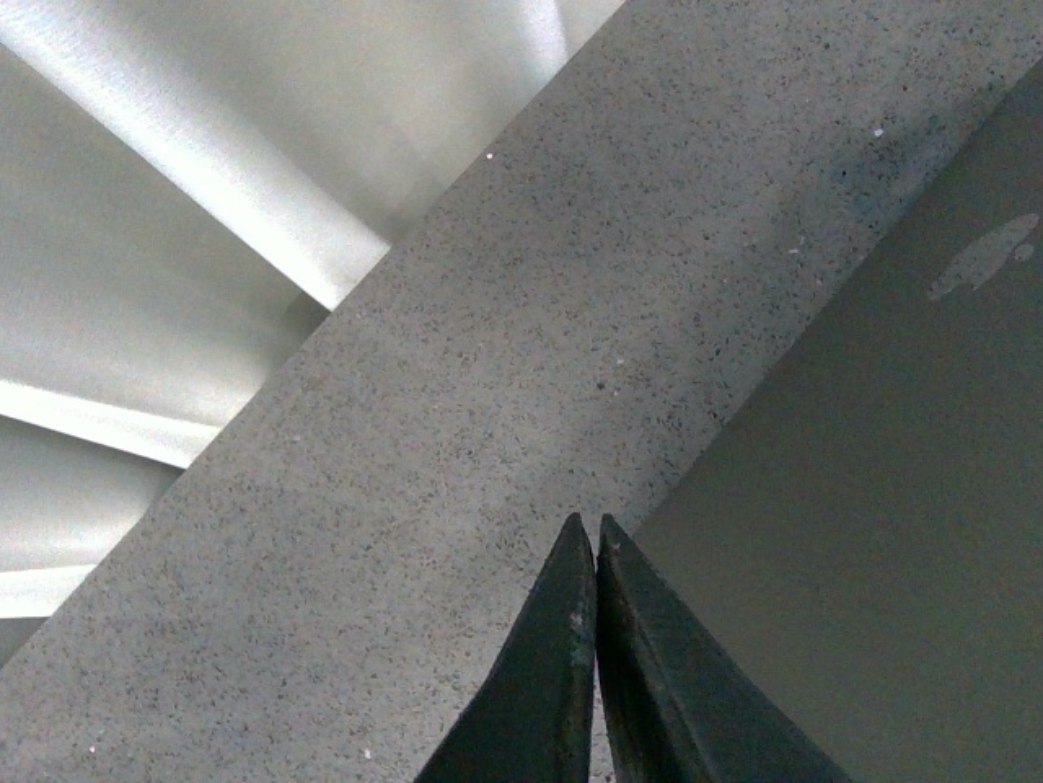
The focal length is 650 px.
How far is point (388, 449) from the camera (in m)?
0.346
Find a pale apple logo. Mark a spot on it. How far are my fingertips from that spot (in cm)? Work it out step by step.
Where the fingertips would meet: pixel (577, 538), depth ≈ 10.2 cm
Pale apple logo: pixel (986, 256), depth ≈ 27.2 cm
Forward = object depth − fingertip depth = 27.2 − 10.2 = 17.0 cm
Right of the fingertips ≈ 18.8 cm
Down from the fingertips ≈ -8.2 cm
Straight-line distance = √(forward² + right² + down²) = √(17.0² + 18.8² + (-8.2)²) = 26.6 cm
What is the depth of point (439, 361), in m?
0.353
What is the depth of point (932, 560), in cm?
24.1
